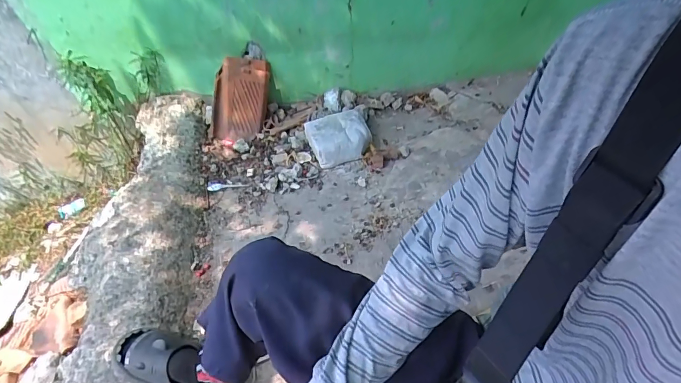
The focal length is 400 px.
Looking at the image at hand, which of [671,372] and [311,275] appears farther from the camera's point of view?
[311,275]

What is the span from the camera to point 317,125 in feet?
5.037

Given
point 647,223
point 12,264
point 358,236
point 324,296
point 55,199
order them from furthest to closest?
point 55,199
point 12,264
point 358,236
point 324,296
point 647,223

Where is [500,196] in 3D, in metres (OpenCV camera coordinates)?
(0.138, 0.004, 0.342)

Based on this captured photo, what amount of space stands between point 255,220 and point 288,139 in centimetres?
43.3

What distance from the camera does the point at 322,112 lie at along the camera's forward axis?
65.66 inches

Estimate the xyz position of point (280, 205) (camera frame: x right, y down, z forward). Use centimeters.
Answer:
(-20.9, 4.8, 139.4)

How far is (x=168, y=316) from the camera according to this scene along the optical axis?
1.052 metres

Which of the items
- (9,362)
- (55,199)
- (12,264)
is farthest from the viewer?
(55,199)

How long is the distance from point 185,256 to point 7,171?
1523 mm

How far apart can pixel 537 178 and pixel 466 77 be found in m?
1.642

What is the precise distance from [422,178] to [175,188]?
883 mm

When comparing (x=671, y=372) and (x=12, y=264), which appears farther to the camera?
(x=12, y=264)

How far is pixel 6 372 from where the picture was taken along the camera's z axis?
140.9cm

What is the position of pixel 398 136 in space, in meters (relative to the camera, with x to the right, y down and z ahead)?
(0.232, -0.222, 1.607)

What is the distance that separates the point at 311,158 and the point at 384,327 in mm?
1135

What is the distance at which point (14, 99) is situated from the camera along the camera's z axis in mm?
1811

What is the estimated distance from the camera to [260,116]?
1.745 metres

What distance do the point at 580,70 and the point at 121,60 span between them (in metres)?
1.978

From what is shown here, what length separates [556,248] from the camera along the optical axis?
267 millimetres

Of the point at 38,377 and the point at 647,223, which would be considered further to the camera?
the point at 38,377

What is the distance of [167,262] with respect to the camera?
45.76 inches

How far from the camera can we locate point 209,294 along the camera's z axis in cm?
115.2
